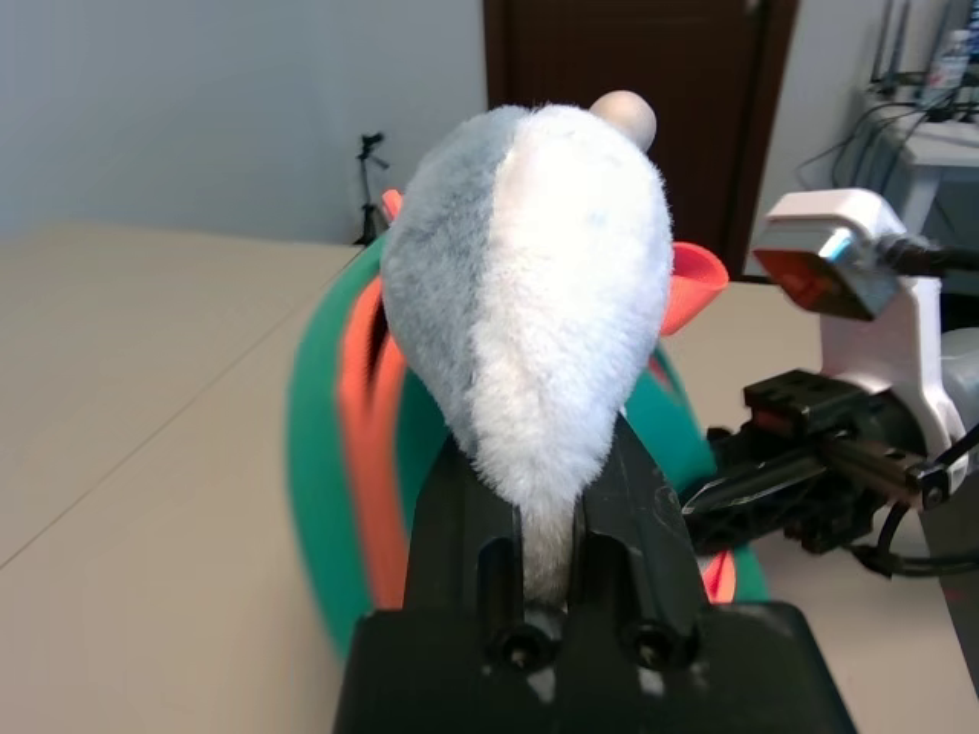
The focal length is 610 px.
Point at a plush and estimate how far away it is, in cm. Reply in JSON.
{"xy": [528, 256], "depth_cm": 8.4}
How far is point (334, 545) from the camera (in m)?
0.181
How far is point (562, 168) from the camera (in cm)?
8.6
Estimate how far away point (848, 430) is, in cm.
22.6
